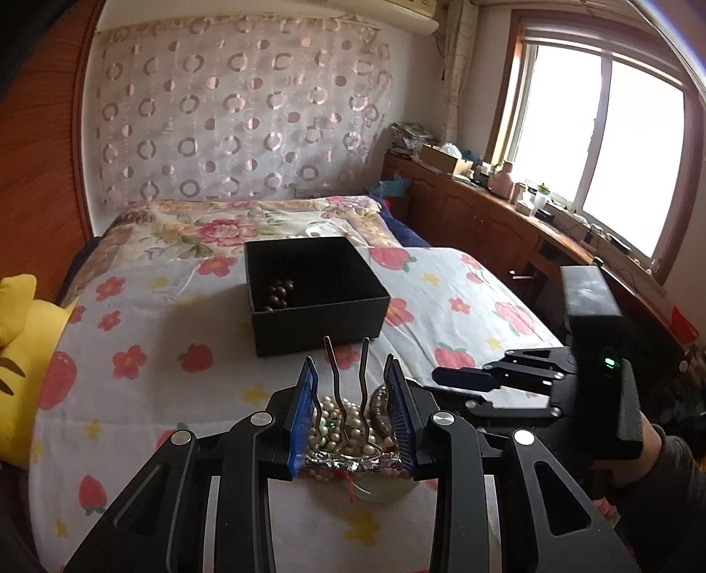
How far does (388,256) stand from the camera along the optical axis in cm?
43.5

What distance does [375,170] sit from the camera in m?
2.146

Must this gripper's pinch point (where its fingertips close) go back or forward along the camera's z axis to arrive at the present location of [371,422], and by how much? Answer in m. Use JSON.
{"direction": "forward", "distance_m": 0.052}

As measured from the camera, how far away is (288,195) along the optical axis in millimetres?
2016

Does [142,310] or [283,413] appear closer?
[283,413]

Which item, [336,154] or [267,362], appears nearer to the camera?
[267,362]

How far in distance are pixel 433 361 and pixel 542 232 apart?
1.222m

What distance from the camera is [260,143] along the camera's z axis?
5.455 feet

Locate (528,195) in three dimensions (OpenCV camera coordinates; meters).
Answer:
(1.036, -0.614, 1.271)

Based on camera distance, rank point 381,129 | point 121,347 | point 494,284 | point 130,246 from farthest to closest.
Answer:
point 381,129 > point 130,246 > point 494,284 > point 121,347

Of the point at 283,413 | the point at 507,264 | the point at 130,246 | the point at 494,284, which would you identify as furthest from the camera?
the point at 507,264

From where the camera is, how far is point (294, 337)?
236mm

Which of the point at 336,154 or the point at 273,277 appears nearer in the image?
the point at 273,277

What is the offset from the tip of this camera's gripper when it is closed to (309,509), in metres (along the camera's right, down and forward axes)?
(-0.029, 0.108, 0.012)

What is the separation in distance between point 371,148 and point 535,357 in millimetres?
2242

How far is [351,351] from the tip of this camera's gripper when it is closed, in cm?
13.7

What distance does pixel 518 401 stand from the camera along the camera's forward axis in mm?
240

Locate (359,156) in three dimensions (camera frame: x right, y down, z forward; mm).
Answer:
(58, -1172, 1994)

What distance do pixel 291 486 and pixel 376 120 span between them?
2331mm

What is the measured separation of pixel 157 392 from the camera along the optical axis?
18.3 centimetres

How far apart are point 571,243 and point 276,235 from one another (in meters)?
1.412

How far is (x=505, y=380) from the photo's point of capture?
18.1 cm

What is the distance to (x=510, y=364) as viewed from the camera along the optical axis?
0.188 meters

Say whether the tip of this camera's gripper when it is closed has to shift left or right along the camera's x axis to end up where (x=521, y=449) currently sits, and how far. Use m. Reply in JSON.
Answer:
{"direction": "right", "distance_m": 0.049}

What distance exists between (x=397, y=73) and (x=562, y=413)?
2455 mm

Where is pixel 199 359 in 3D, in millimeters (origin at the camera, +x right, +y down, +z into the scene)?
(-145, 56, 223)

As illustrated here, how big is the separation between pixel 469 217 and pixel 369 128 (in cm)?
112.1
